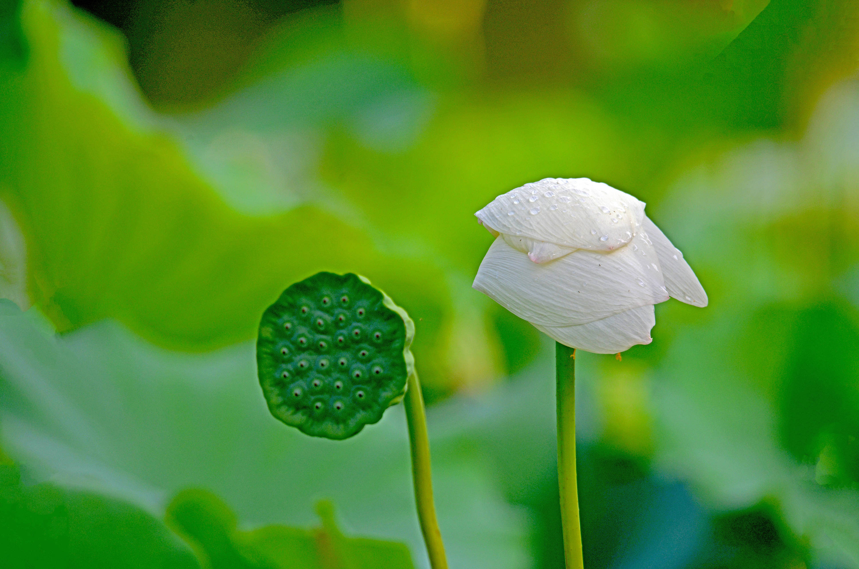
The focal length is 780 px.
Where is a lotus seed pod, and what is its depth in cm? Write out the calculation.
Pixel: (334, 355)
Edge pixels: (305, 432), (363, 277)
Span in pixels = √((363 − 305)² + (432 − 277)²) = 165 px
True span ≈ 10.2 cm
Distance = focal length × true span ÷ span in pixels = 780 × 10.2 ÷ 165 = 48.2 cm
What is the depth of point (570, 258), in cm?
44.1
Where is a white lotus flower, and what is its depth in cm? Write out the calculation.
Pixel: (582, 264)
Edge pixels: (476, 214), (706, 305)
Span in pixels = √((706 − 476)² + (305 − 214)²) = 247 px
True span ≈ 14.0 cm
Distance = focal length × true span ÷ span in pixels = 780 × 14.0 ÷ 247 = 44.2 cm
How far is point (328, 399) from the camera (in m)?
0.475
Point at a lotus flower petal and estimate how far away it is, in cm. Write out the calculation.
Pixel: (571, 282)
Edge pixels: (473, 285), (662, 280)
Span in pixels = √((662 − 473)² + (285 − 280)²) = 189 px
True span ≈ 10.6 cm
Distance = focal length × true span ÷ span in pixels = 780 × 10.6 ÷ 189 = 43.7 cm
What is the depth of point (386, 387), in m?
0.472
